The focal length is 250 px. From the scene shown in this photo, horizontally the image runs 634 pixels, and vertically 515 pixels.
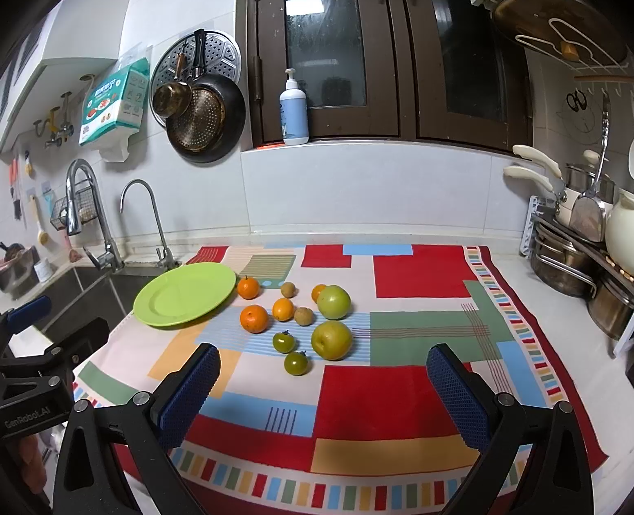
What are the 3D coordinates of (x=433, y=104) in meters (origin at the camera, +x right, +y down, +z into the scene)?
(0.275, -0.375, 0.479)

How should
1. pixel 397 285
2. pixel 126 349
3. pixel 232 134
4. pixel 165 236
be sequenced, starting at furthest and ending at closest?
1. pixel 165 236
2. pixel 232 134
3. pixel 397 285
4. pixel 126 349

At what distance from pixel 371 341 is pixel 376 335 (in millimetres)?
14

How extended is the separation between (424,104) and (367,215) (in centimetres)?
31.8

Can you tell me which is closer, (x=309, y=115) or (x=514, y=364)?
(x=514, y=364)

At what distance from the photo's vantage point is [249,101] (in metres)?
0.53

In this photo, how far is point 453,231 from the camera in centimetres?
54.1

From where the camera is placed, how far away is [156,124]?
20.50 inches

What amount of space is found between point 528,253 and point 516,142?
30.3 centimetres

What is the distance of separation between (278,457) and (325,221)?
1.623 feet

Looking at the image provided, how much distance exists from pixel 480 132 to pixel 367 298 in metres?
0.52

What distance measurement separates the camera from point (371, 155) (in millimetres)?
505

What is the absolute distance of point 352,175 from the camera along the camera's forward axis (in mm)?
532

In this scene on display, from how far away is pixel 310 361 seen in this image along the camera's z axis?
0.974ft

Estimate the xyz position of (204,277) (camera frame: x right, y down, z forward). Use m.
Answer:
(-0.243, 0.040, 0.502)

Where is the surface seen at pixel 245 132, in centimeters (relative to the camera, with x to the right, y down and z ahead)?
(-17.6, -30.8, 54.6)

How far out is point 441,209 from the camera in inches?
20.86

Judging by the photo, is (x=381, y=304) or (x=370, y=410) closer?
(x=370, y=410)

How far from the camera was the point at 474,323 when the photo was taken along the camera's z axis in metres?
0.32

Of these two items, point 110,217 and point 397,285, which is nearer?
point 397,285

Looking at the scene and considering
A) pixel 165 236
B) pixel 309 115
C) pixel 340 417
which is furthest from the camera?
pixel 165 236

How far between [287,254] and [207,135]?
0.34 metres

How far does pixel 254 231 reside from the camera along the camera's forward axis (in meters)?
0.62
